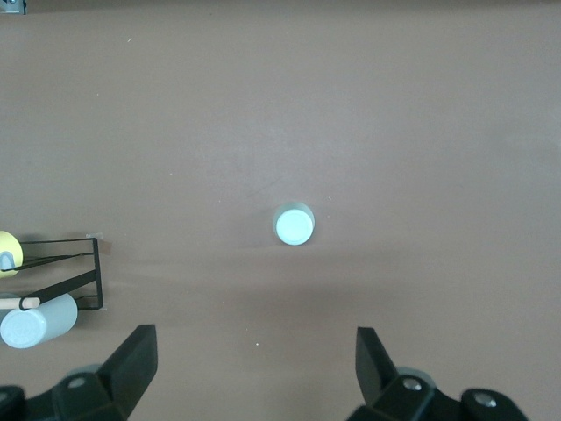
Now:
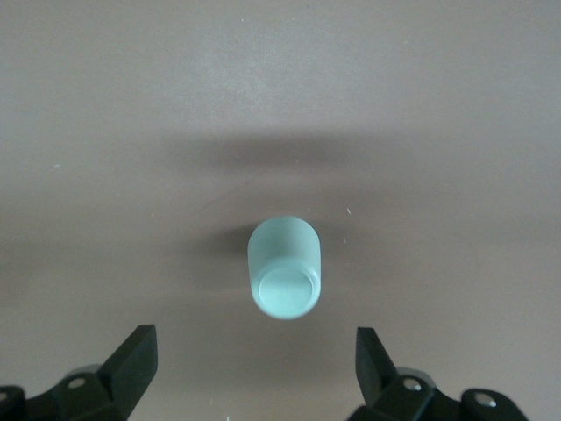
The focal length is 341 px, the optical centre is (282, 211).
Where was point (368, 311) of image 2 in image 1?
[345, 263]
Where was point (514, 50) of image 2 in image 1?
[409, 113]
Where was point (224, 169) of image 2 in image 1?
[261, 175]
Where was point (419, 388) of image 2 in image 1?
on the gripper
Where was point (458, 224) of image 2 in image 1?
[394, 206]
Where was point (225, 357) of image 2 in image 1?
[257, 295]
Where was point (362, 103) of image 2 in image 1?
[333, 140]
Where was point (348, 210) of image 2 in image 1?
[329, 198]
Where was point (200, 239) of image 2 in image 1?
[245, 215]
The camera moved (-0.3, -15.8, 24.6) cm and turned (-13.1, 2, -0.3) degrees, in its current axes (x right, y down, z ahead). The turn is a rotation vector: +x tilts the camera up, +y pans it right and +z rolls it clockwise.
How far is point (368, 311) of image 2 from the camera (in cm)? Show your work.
Same point in image 1: (345, 263)
Lens distortion: small
With the camera's turn undone = (345, 263) rotated by (13.1, -2, 0.3) degrees = (332, 185)
Parallax in y = 185 - 311 = -126 px
Pixels from centre = 185 - 211 = -26 px
Depth = (focal length * move down - pixels from centre * move ahead) / parallax = (341 * (-15.8) - (-26) * 24.6) / (-126) = (-5387.8 - (-639.6)) / (-126) = -4748.2 / (-126) = 37.7 cm
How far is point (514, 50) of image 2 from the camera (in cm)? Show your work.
Same point in image 1: (409, 113)
Lens distortion: small
With the camera's turn undone = (409, 113) rotated by (13.1, -2, 0.3) degrees = (408, 24)
Parallax in x = 408 - 514 = -106 px
Pixels from centre = 408 - 282 = 126 px
Depth = (focal length * move right - pixels from centre * move ahead) / parallax = (341 * (-0.3) - 126 * 24.6) / (-106) = (-102.3 - 3099.6) / (-106) = -3201.9 / (-106) = 30.2 cm
